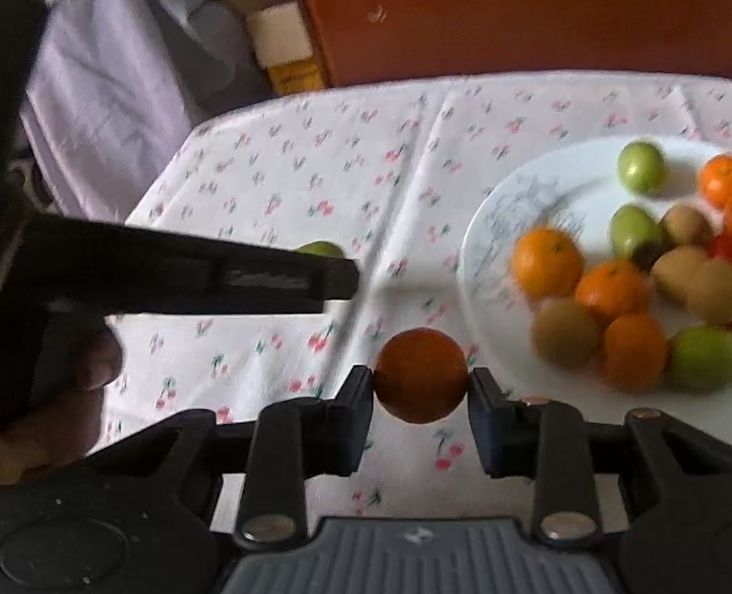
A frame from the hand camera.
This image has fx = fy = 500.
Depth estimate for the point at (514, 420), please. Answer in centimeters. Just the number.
10
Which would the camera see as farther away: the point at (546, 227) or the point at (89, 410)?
point at (546, 227)
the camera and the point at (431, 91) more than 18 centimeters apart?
Yes
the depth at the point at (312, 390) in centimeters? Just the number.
24
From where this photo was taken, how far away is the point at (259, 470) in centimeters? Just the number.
7
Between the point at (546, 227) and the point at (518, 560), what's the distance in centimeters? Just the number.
19
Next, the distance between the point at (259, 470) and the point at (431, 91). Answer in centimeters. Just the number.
38
